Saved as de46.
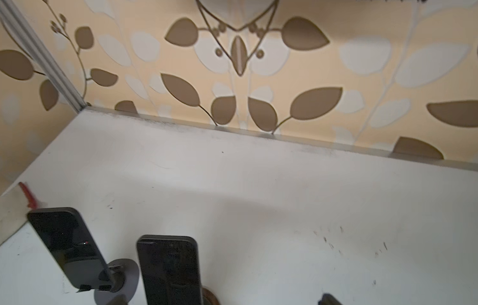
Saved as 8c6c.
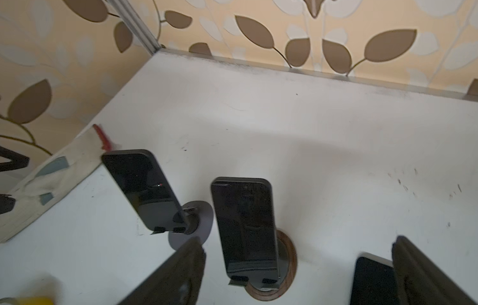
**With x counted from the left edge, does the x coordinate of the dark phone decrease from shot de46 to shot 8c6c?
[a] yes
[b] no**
b

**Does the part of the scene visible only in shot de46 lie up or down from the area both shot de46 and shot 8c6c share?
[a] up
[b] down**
a

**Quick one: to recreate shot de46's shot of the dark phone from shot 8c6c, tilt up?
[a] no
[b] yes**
b

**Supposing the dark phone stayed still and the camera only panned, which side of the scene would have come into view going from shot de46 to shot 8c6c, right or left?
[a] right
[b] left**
b

